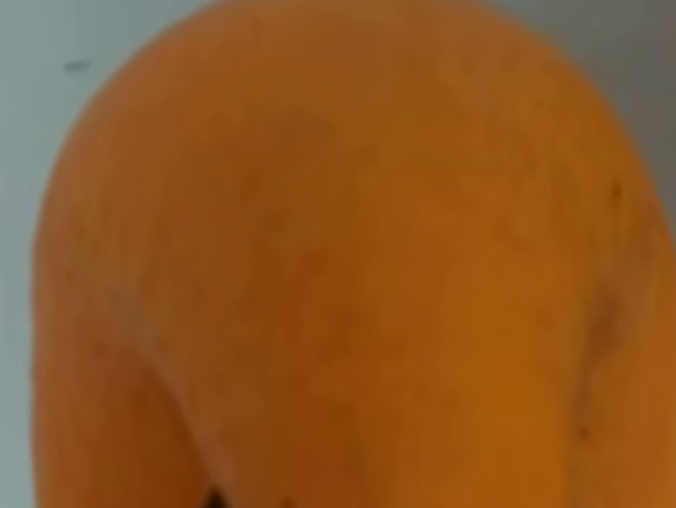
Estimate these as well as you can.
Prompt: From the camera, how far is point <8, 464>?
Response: It's roughly 300 mm from the lens.

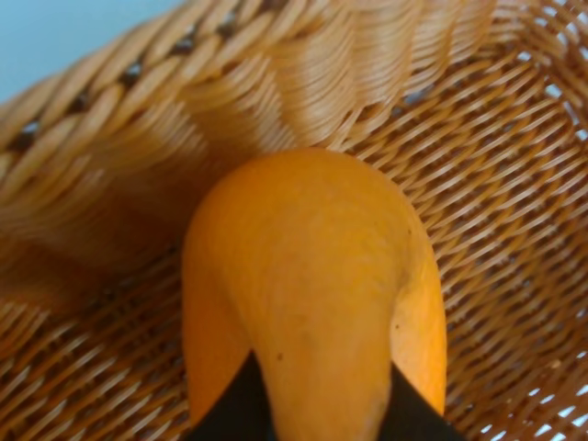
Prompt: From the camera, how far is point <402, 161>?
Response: It's roughly 198 mm from the lens.

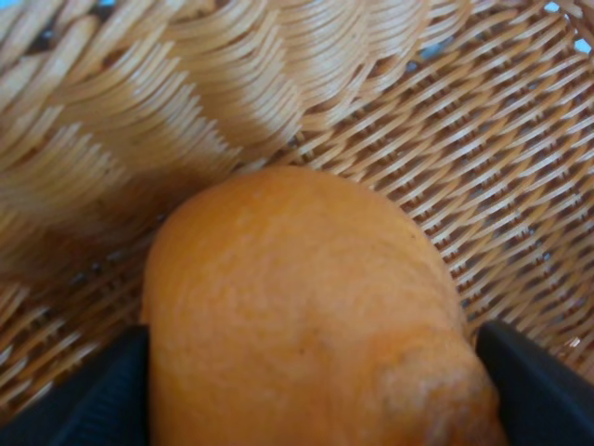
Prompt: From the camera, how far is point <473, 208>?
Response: It's roughly 189 mm from the lens.

